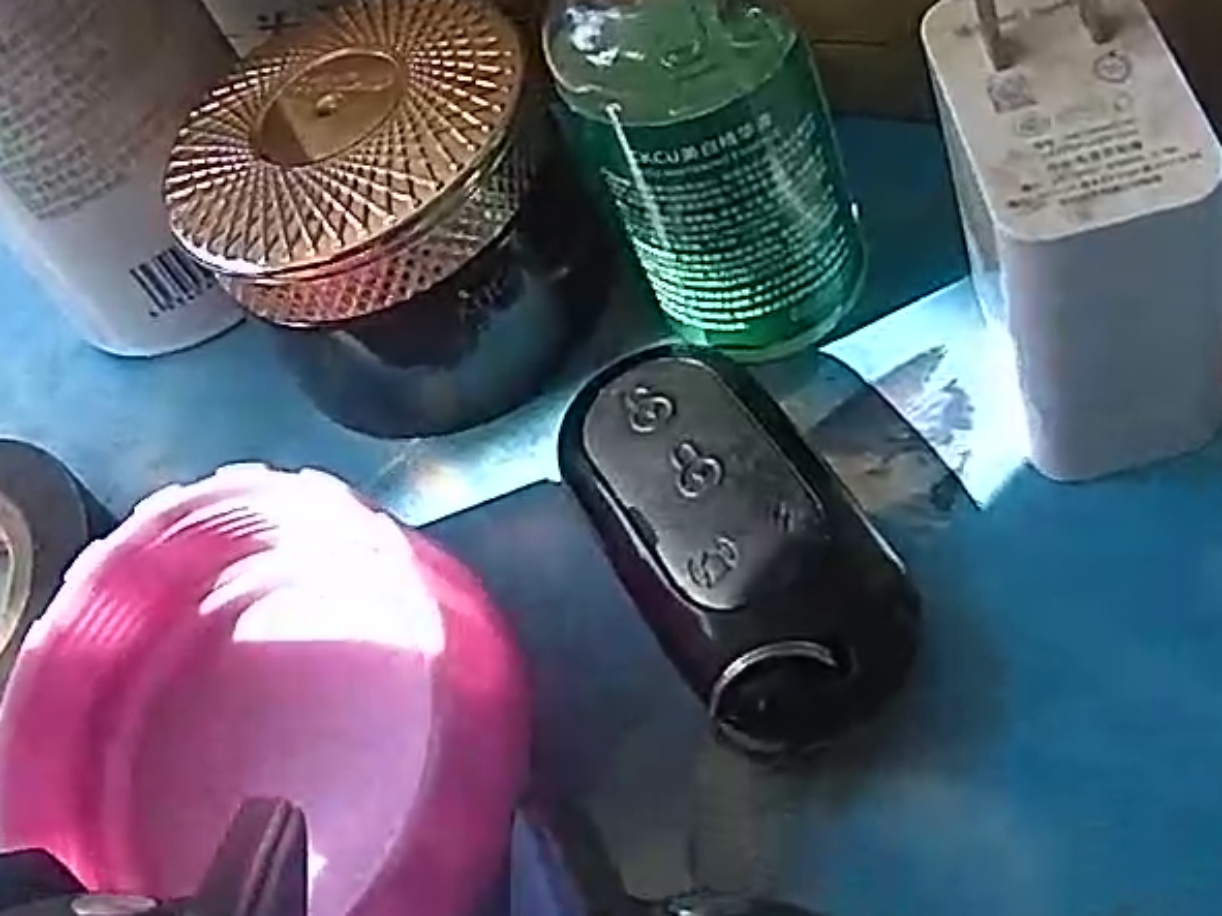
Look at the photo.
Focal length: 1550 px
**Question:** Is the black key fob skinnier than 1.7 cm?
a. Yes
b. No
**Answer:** b. No

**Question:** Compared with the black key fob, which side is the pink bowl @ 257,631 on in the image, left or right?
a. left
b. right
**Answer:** a. left

